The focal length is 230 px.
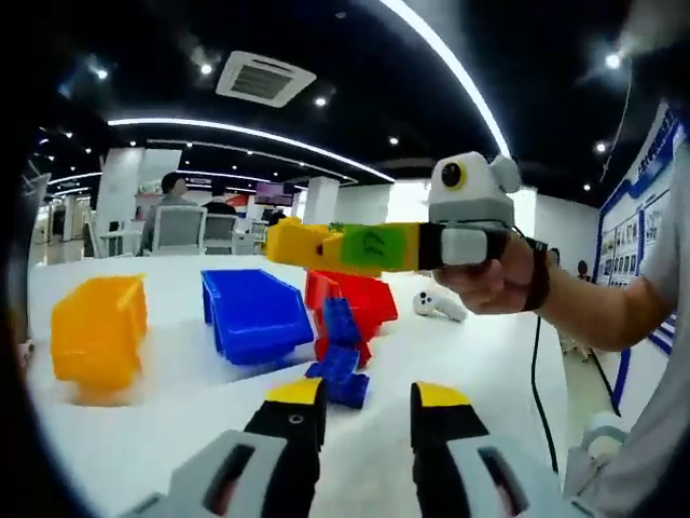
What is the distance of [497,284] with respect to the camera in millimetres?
147

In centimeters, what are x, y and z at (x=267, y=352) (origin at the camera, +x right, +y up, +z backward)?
(-10.5, -8.2, -23.1)

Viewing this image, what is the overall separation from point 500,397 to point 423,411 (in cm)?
22.7

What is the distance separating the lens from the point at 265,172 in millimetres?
5315

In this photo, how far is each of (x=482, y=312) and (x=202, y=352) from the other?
31.8 cm

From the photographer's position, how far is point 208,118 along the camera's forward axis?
234.4cm

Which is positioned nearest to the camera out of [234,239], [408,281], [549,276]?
[549,276]

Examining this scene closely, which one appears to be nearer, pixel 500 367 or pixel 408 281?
pixel 500 367

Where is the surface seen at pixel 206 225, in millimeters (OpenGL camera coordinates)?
(-1688, 589, -2008)

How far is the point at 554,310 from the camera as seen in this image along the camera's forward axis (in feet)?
0.555

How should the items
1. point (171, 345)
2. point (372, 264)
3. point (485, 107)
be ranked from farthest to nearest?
point (485, 107), point (171, 345), point (372, 264)

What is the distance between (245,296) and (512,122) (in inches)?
131.37

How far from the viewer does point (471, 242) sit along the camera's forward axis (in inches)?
4.91

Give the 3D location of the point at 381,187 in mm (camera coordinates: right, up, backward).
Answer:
(502, 2354, -5496)

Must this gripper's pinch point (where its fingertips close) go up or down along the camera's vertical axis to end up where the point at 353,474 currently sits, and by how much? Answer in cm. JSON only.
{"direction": "down", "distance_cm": 9.0}

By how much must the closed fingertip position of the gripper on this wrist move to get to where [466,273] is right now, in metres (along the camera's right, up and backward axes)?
(0.079, 0.054, -0.029)

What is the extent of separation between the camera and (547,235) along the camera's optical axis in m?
3.159

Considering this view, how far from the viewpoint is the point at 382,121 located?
2.885 metres

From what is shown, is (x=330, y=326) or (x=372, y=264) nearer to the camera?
(x=372, y=264)

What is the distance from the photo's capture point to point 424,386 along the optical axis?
0.098 meters

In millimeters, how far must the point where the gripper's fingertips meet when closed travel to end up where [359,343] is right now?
134

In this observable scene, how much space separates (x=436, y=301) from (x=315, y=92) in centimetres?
308.6

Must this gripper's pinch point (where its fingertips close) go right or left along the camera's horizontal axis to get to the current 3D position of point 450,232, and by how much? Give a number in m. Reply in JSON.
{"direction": "right", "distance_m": 0.053}

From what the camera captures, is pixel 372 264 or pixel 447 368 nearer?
pixel 372 264

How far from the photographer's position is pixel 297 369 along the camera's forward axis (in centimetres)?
24.3

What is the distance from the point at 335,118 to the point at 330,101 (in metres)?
0.482

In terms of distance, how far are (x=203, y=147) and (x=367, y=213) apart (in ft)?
14.579
